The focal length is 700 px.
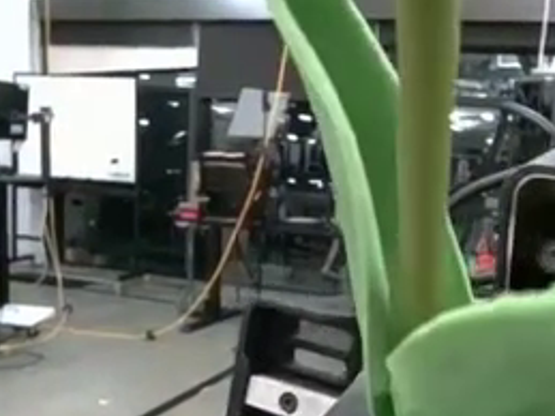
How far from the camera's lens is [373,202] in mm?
82

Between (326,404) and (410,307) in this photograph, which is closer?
(410,307)

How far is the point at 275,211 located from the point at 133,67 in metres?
1.74

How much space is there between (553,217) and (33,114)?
4.33 metres

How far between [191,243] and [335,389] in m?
5.02

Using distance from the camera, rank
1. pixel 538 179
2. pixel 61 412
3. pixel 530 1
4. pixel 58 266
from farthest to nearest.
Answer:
1. pixel 58 266
2. pixel 530 1
3. pixel 61 412
4. pixel 538 179

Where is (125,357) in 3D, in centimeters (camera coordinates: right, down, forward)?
(-87.2, 86.7, 404.5)

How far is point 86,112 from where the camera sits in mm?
5605

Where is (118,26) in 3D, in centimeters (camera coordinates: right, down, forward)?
(-117.1, -134.1, 551.9)

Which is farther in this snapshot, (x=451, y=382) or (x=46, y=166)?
(x=46, y=166)

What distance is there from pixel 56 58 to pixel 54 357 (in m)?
2.66

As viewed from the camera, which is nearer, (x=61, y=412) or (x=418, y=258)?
(x=418, y=258)

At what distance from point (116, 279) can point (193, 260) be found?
78.3 cm

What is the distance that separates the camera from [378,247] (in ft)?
0.26

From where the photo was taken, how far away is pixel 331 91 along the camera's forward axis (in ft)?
0.28

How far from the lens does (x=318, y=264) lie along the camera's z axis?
5.01m

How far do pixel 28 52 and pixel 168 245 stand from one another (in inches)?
72.57

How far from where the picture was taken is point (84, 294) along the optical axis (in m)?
5.41

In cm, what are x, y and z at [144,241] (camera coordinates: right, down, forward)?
(-102.5, 27.3, 556.4)

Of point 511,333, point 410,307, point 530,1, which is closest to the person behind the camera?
point 511,333

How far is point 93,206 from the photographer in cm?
570.3

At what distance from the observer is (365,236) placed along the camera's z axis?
79 millimetres

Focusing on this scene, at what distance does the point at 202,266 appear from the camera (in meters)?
5.36
